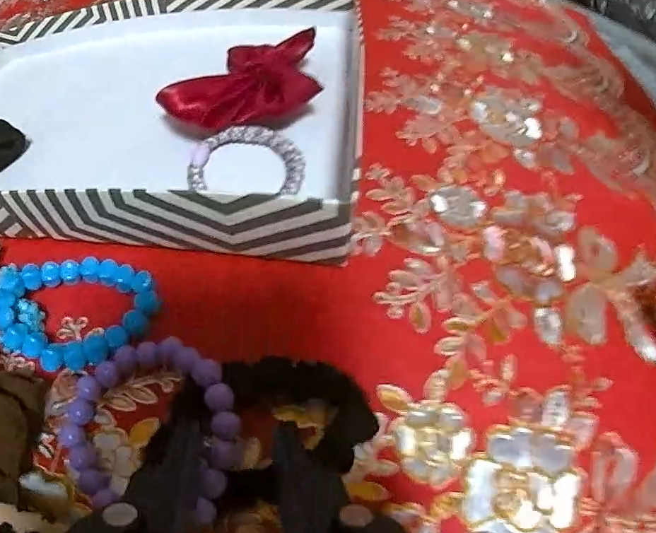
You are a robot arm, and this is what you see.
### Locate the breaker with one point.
Not in frame.

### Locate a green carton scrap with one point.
Not visible.

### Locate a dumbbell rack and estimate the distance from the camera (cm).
Not found.

